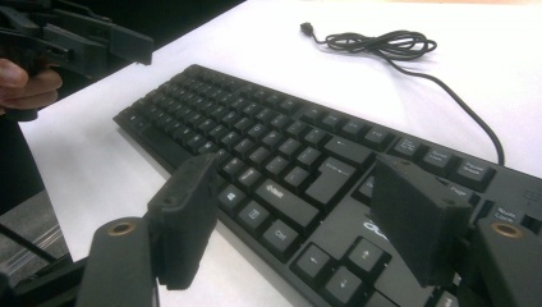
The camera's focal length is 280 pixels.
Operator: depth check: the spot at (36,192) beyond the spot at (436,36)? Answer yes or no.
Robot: yes
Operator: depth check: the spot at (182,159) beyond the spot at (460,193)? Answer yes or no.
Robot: yes
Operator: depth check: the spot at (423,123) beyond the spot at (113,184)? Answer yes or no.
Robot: no
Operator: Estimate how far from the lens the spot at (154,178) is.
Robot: 10.1 in
